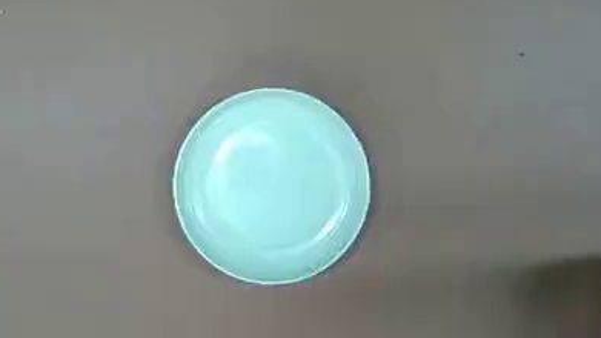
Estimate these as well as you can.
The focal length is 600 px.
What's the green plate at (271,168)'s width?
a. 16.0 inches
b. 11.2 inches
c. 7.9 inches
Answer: c
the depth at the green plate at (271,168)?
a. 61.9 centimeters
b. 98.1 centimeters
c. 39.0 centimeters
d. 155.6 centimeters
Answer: a
